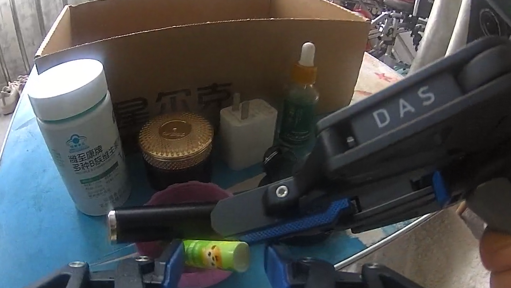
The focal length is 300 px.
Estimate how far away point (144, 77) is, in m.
0.222
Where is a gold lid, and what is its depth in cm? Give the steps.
Position in the image: (173, 141)
Opposite edges: (139, 142), (211, 139)
Apparent size = sqrt((211 - 139)^2 + (142 - 139)^2) = 72 px
Real size: about 5.4 cm
Distance = focal length * real size / apparent size = 300 * 5.4 / 72 = 22.5 cm
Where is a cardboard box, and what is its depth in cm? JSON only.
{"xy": [180, 46], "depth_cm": 21.5}
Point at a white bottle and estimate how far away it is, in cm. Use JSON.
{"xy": [70, 101], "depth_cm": 15.2}
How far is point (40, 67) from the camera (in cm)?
18.0
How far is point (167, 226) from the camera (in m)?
0.165
